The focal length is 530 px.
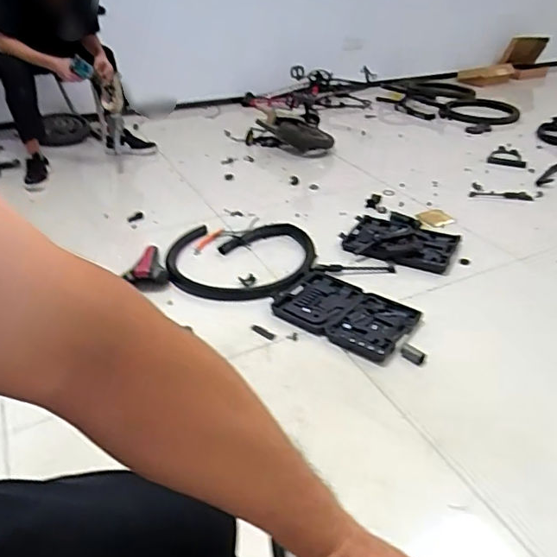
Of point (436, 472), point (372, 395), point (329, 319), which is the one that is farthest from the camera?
point (329, 319)

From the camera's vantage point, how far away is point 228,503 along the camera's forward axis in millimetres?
361

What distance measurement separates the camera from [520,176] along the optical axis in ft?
7.251

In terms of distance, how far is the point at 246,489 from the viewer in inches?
13.83

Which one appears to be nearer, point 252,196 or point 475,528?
point 475,528

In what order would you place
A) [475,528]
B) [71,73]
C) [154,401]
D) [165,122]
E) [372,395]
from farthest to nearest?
[165,122] → [71,73] → [372,395] → [475,528] → [154,401]

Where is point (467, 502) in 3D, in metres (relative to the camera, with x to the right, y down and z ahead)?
(0.364, 0.428, 1.024)

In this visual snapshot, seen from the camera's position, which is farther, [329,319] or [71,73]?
[71,73]

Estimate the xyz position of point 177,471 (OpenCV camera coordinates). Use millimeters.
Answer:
(-63, 120, 342)

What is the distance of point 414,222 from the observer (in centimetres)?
184.9

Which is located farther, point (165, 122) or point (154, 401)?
point (165, 122)

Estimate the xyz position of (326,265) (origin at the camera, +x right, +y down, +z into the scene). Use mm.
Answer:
(158, -43, 1707)

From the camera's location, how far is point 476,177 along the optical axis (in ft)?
7.448

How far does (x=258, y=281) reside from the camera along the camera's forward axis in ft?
5.290

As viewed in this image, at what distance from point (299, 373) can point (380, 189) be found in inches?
43.89

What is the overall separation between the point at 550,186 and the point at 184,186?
5.074 feet

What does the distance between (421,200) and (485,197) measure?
283mm

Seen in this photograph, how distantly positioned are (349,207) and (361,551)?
1.782 metres

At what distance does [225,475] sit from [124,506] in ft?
0.417

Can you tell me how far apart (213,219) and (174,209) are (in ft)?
0.992

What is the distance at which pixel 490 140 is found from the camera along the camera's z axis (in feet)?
8.720

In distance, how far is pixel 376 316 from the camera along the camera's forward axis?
147.1 centimetres

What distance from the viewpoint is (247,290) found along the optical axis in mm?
1542
